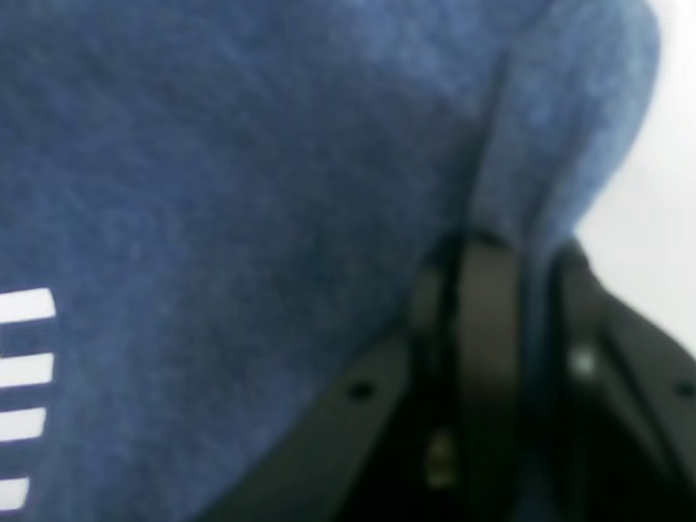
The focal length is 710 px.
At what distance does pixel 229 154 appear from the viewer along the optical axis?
0.470 ft

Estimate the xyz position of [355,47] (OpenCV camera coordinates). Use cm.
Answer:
(0.2, -3.7, 13.2)

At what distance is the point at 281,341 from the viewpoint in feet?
0.45

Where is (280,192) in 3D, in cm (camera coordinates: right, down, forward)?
(-1.1, -1.2, 14.0)

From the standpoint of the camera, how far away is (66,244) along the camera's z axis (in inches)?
6.09

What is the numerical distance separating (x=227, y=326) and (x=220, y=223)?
0.063 feet

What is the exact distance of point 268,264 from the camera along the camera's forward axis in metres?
0.14

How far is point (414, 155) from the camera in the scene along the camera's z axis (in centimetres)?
12.9

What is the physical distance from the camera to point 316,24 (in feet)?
0.44

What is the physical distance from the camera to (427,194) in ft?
0.42

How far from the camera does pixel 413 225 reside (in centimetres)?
13.1

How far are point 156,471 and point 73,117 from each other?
0.07 meters

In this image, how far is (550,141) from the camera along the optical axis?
11.2 centimetres

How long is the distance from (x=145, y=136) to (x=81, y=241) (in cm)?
2.4

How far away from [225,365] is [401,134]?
0.05m

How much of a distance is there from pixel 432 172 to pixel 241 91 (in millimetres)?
39

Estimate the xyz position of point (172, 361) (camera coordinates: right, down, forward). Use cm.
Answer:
(-3.1, 1.9, 14.4)
